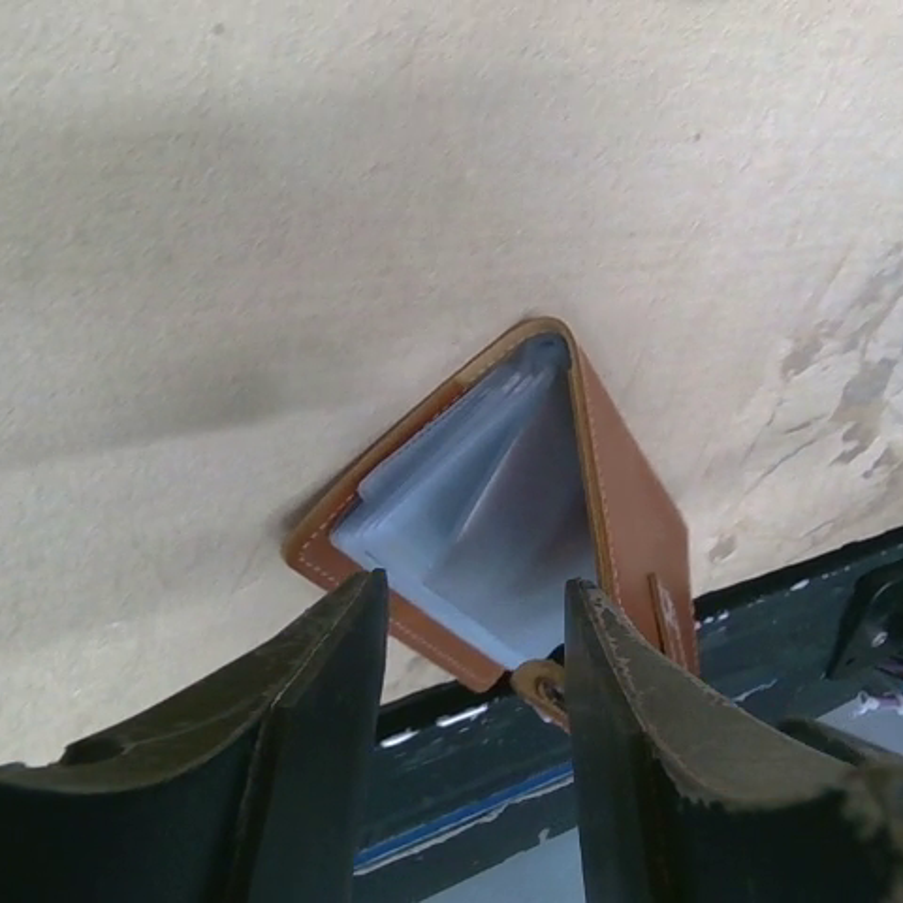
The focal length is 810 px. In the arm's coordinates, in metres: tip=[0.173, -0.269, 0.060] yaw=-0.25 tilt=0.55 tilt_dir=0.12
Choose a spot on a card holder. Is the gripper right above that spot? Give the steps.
Card holder: at (501, 503)
Spot straight below the gripper: (385, 470)
Gap right in the picture ≈ 0.023 m
Gap up in the picture ≈ -0.012 m
Picture right, in the arm's axes = (cos(yaw), sin(yaw)) = (cos(-0.25), sin(-0.25)) = (0.969, -0.247)
Picture up, in the arm's axes = (-sin(yaw), cos(yaw)) = (0.247, 0.969)
Move = gap right * picture right + gap up * picture up = 0.023 * (0.969, -0.247) + (-0.012) * (0.247, 0.969) = (0.019, -0.017) m
Target = tip + move = (0.173, -0.269) + (0.019, -0.017) = (0.192, -0.286) m
Length of the move = sqrt(0.019^2 + (-0.017)^2) = 0.025 m
Lined up (within 0.02 m)? 0.025 >= 0.02, so no
